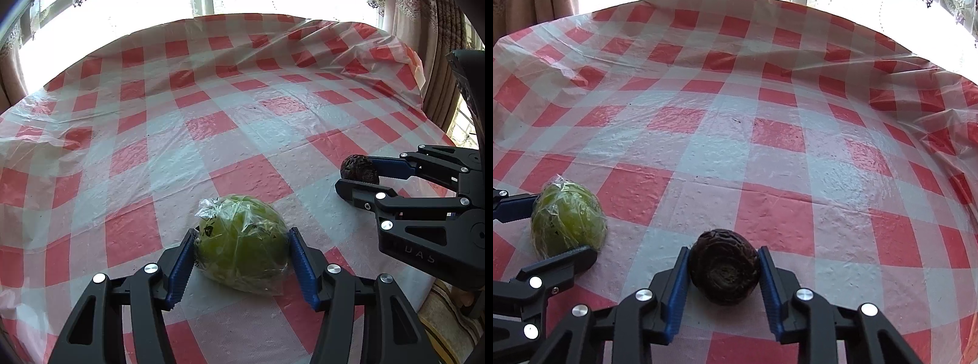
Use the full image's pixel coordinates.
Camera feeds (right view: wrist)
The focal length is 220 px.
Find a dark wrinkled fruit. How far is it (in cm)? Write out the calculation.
Position in the image: (724, 266)
Endpoints: (697, 239), (751, 293)
Size in pixels = sqrt((751 - 697)^2 + (293 - 239)^2) = 76 px
Physical size ≈ 3.8 cm
Depth = focal length * physical size / size in pixels = 220 * 3.8 / 76 = 11.0 cm
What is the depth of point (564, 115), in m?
0.250
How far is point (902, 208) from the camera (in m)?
0.169
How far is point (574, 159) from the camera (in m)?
0.185
